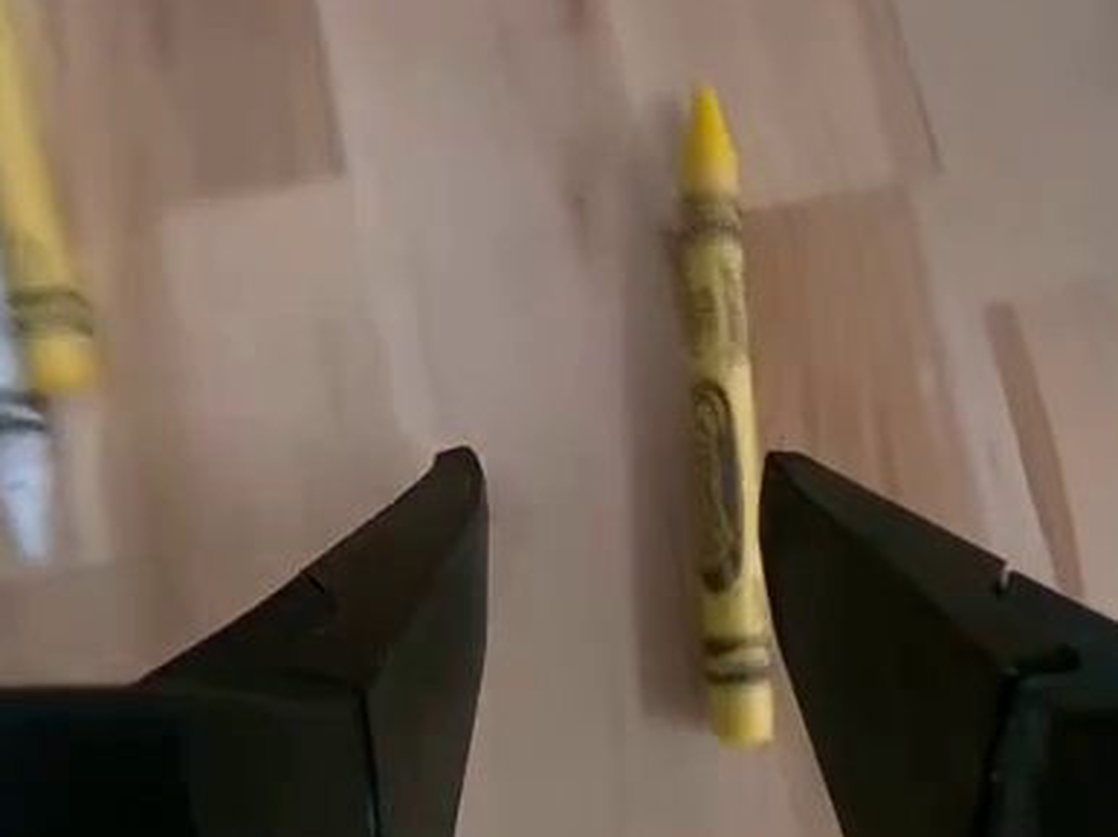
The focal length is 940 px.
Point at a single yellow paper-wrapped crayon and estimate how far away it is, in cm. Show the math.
Location: (713, 401)
Endpoints: (698, 88), (742, 741)
Size in the image = sqrt((742 - 698)^2 + (741 - 88)^2) = 654 px
Real size ≈ 9.3 cm
Distance from the camera = focal length * real size / size in the image = 940 * 9.3 / 654 = 13.4 cm
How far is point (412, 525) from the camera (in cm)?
8.2
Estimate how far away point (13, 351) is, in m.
0.14
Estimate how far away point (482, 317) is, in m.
0.14
